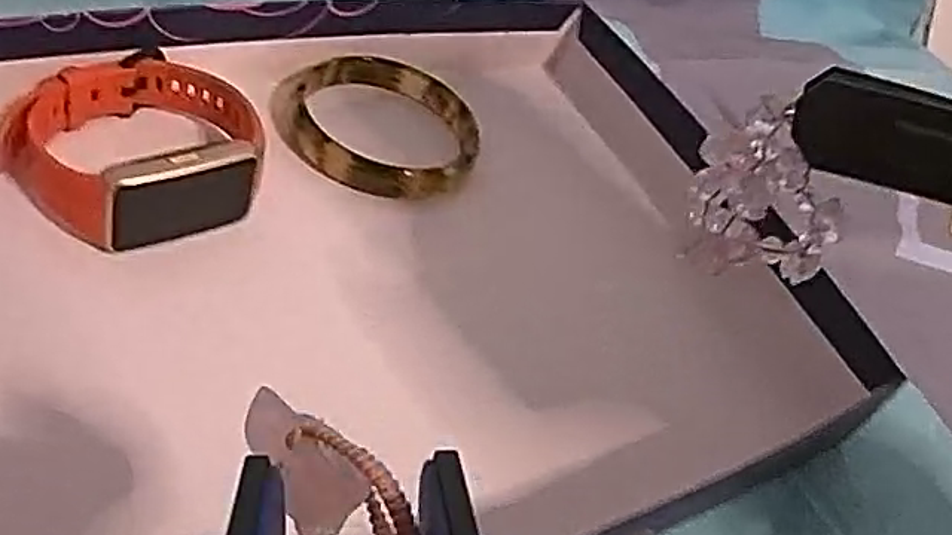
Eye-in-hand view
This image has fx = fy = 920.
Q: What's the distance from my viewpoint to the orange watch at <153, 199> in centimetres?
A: Roughly 22.4 cm
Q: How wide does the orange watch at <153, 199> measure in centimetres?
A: Roughly 7.1 cm
